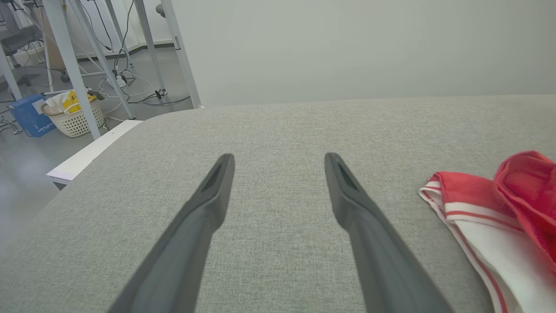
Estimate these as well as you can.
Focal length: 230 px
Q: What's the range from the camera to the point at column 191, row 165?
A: around 29.8 centimetres
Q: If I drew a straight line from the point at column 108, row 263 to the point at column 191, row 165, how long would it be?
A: around 13.5 centimetres
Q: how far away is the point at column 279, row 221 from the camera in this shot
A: around 22.0 centimetres
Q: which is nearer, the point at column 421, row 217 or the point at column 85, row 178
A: the point at column 421, row 217
